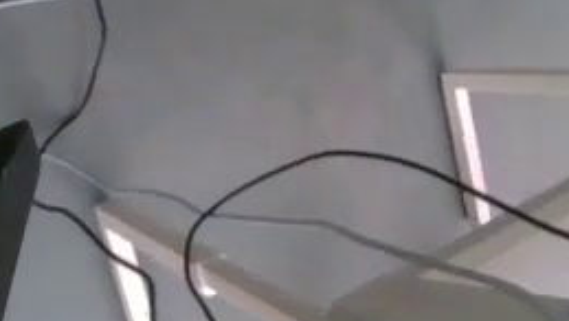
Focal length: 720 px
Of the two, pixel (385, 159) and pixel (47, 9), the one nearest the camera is pixel (47, 9).
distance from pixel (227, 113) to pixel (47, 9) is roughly thirty-two centimetres
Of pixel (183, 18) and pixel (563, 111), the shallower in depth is pixel (183, 18).
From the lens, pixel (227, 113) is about one hundred seventeen centimetres away.
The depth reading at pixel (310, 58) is one hundred twenty-four centimetres.
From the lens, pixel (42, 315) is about one hundred four centimetres away.
